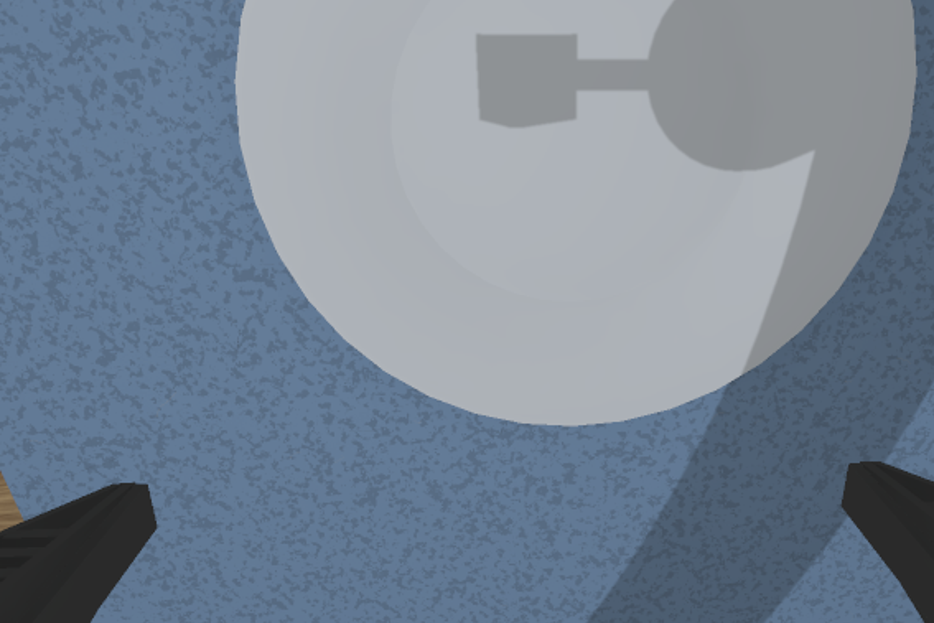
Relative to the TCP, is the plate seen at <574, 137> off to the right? Yes
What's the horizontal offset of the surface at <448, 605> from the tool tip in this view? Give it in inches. Left 1.3 inches
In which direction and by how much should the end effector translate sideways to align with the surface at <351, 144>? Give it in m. Left 0.060 metres
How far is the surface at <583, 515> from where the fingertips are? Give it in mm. 270 millimetres
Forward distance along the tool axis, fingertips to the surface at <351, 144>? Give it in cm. 19.4 centimetres
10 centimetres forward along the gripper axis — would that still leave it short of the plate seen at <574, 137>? Yes
